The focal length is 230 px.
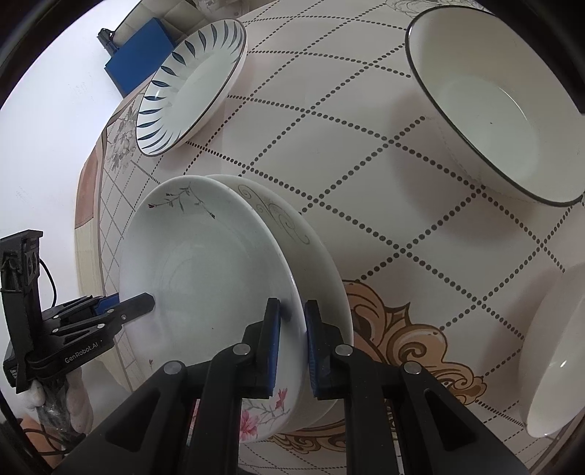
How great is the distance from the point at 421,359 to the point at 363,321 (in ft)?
0.159

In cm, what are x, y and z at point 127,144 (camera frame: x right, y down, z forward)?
(-27.2, -17.3, 27.4)

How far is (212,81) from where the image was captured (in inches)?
7.01

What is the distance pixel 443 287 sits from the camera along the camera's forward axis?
0.107 meters

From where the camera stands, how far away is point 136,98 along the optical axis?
271 millimetres

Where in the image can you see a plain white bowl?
(552,358)

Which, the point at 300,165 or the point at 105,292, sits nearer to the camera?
the point at 300,165

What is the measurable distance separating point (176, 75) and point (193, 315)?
0.285 meters

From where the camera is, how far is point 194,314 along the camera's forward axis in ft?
0.520

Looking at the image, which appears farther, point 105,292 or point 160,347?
point 105,292

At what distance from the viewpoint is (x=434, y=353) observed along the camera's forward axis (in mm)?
109

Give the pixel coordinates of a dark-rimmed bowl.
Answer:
[493,102]

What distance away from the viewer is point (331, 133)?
0.432 feet

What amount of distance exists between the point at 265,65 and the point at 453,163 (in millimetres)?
169

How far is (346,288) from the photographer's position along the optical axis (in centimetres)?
13.4

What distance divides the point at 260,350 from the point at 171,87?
12.15 inches

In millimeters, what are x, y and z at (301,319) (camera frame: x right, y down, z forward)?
(5, 29, 90)

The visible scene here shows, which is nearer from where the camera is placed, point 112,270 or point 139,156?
point 139,156

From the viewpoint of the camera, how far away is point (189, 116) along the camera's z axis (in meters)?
0.194
